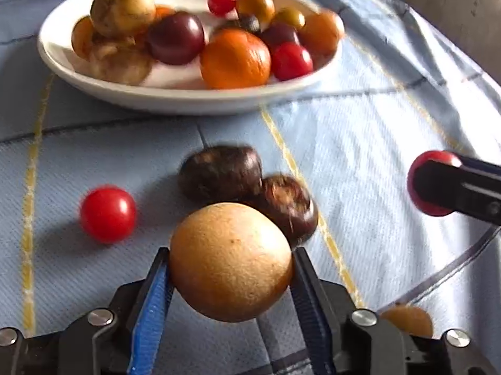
Query: Suppose the red tomato seen at (108, 208) and the tan round fruit seen at (231, 258) switched positions. On which side of the red tomato seen at (108, 208) would the tan round fruit seen at (231, 258) then be, left or right?
Result: Left.
Query: Would tapping the red tomato seen at (108, 208) from the right move it closer to the middle of the image?
Result: No.
